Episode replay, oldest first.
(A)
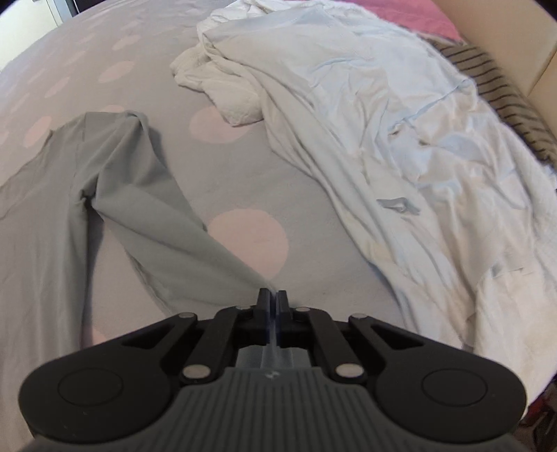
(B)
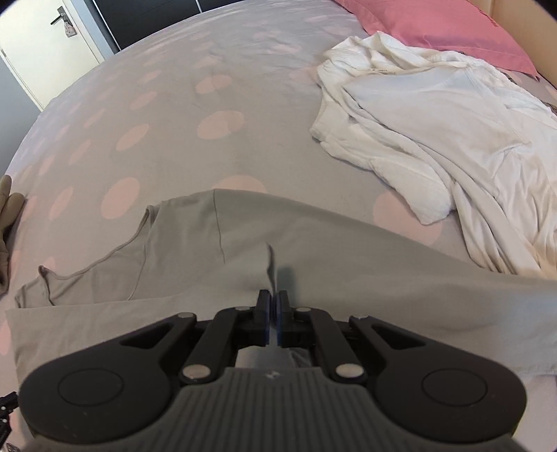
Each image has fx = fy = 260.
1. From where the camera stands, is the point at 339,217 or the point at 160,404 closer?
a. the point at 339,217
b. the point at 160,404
b
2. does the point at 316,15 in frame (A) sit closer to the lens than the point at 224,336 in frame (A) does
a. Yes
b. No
b
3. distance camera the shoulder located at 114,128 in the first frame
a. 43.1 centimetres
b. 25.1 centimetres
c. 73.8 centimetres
b
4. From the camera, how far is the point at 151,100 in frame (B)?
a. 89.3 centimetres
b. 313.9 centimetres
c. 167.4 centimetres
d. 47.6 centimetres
d
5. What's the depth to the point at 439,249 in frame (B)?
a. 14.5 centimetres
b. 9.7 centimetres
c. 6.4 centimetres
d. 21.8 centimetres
d
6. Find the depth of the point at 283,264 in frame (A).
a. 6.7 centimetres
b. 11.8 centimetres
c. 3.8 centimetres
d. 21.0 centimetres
d
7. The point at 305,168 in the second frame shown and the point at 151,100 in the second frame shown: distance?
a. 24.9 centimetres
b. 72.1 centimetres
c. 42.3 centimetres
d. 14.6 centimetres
c
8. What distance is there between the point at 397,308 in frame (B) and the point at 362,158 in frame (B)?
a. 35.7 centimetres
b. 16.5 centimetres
b
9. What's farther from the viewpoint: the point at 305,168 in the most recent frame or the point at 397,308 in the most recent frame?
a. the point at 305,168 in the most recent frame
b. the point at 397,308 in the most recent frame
a
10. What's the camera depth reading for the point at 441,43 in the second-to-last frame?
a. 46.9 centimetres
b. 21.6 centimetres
b
